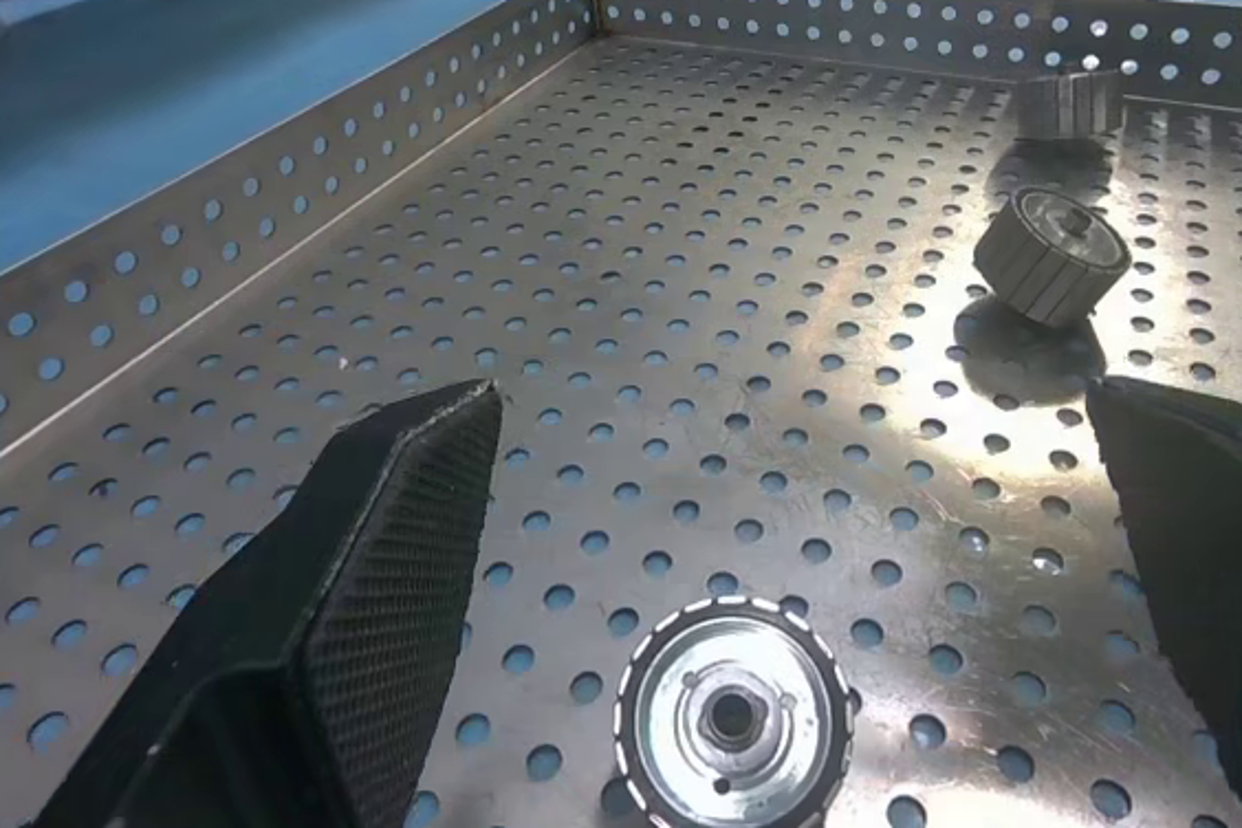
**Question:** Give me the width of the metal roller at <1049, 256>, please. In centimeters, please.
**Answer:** 3.4 centimeters

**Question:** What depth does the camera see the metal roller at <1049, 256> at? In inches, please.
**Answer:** 8.7 inches

